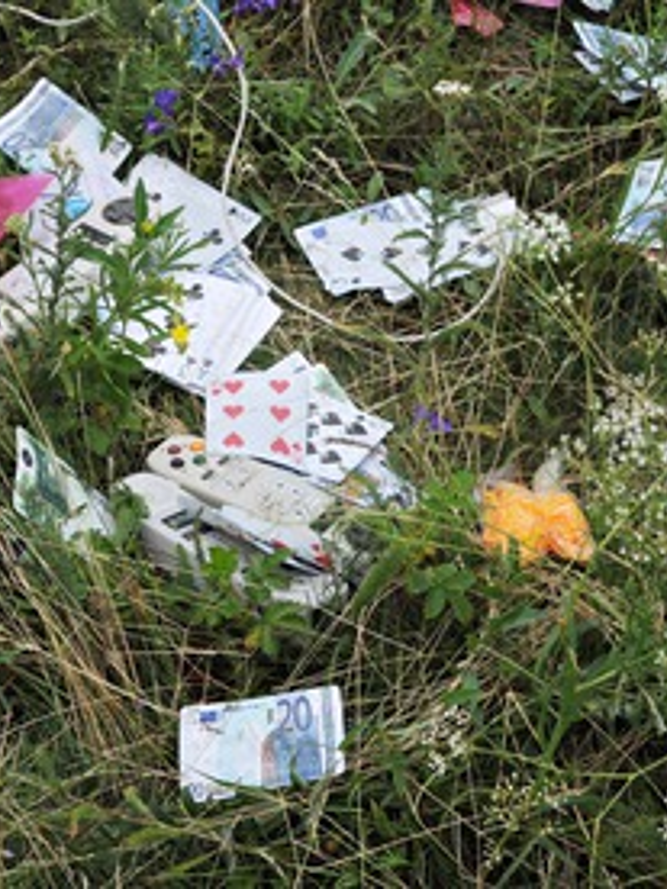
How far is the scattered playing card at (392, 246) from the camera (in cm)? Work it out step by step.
Edges: (316, 275), (517, 210)
True span ≈ 36.8 cm
Span in pixels = √((517 - 316)² + (275 - 210)²) = 211 px
Focal length ≈ 1760 px
Depth = focal length × true span / span in pixels = 1760 × 36.8 / 211 = 307.0 cm
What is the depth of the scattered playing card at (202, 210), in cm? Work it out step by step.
Edges: (131, 170), (245, 239)
True span ≈ 23.7 cm
Span in pixels = √((245 - 131)² + (239 - 170)²) = 133 px
Depth = focal length × true span / span in pixels = 1760 × 23.7 / 133 = 313.6 cm
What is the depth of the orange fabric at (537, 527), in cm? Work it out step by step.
Edges: (480, 525), (589, 525)
True span ≈ 15.3 cm
Span in pixels = 589 - 480 = 109 px
Depth = focal length × true span / span in pixels = 1760 × 15.3 / 109 = 247.0 cm
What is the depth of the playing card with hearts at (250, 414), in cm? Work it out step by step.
Edges: (204, 419), (309, 419)
True span ≈ 16.1 cm
Span in pixels = 309 - 204 = 105 px
Depth = focal length × true span / span in pixels = 1760 × 16.1 / 105 = 269.9 cm
